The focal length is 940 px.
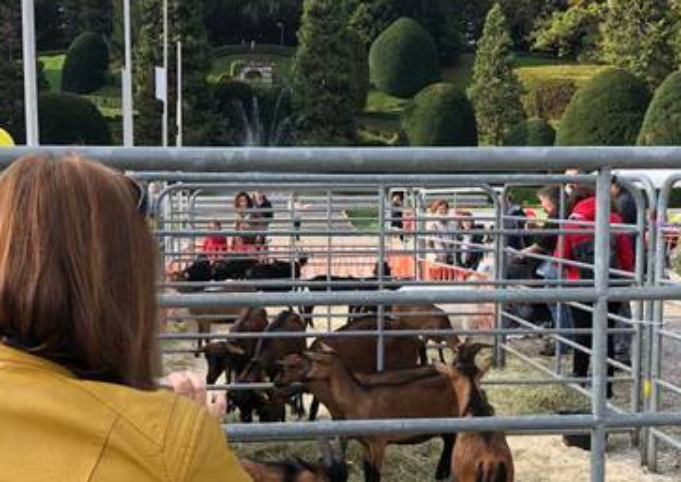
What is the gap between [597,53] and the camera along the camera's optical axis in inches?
2431

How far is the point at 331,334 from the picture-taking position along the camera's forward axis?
628 cm

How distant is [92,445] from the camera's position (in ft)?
3.58

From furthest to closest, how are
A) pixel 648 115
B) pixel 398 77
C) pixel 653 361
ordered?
pixel 398 77
pixel 648 115
pixel 653 361

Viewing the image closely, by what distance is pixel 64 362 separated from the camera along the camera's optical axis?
3.82 feet

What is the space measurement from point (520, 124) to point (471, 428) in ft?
143

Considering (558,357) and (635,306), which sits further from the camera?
(558,357)

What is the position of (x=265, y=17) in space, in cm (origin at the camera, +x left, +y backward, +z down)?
(604, -7591, -1777)

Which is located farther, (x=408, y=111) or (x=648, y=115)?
(x=408, y=111)

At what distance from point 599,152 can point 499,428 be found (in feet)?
2.38

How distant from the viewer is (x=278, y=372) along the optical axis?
5719mm

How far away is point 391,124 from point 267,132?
753cm

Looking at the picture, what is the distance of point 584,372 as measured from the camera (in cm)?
823

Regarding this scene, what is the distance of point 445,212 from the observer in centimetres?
1220

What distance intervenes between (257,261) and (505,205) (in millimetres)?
2433

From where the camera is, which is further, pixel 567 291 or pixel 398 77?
pixel 398 77

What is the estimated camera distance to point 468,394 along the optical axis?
443 cm

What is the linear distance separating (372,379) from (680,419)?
2.94 meters

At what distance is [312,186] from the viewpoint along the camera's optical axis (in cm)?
629

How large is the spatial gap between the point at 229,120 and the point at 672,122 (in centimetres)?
2425

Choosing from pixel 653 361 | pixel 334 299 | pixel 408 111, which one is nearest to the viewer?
pixel 334 299

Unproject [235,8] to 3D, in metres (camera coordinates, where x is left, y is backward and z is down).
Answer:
(8.37, -75.23, -18.38)

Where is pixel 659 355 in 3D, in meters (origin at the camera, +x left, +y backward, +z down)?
(-2.03, -6.10, 0.73)
